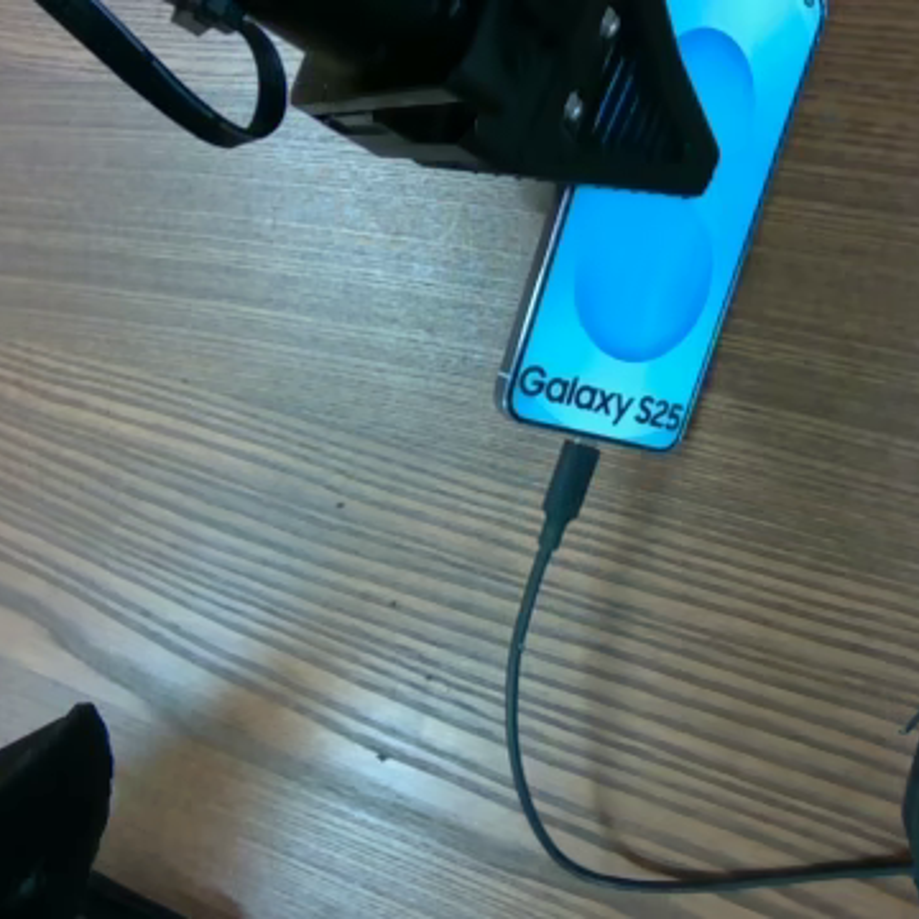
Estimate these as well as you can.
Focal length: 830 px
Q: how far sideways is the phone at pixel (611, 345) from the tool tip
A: right: 0.032 metres
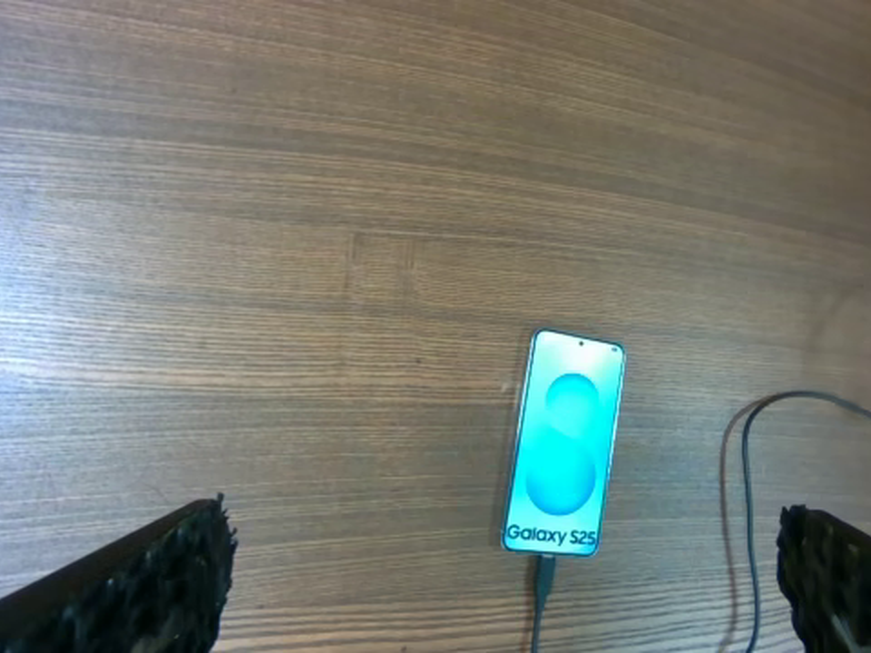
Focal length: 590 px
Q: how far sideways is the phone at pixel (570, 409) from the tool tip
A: right: 0.036 metres
